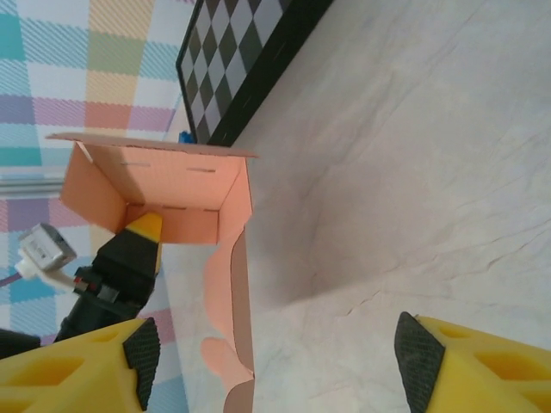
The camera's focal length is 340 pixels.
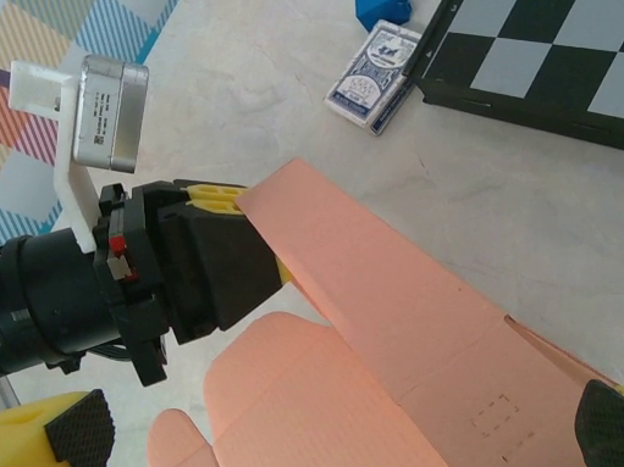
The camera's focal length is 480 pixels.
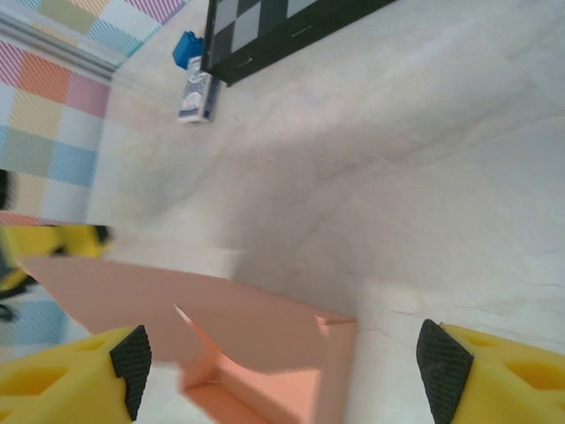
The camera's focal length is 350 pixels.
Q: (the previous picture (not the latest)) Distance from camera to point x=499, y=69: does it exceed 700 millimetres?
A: Nope.
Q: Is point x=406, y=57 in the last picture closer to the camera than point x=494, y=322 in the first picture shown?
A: Nope.
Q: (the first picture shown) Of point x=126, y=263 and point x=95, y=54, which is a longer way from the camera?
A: Point x=95, y=54.
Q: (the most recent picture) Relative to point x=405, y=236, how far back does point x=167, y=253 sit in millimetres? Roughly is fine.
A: 226 millimetres.
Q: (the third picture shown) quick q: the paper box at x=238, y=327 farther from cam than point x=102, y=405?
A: Yep.
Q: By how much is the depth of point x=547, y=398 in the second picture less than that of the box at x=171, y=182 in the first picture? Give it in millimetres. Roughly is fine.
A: 163 millimetres.
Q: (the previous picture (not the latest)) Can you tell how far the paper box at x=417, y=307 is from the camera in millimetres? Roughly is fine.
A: 155 millimetres.
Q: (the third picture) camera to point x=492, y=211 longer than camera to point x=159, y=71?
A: Nope.
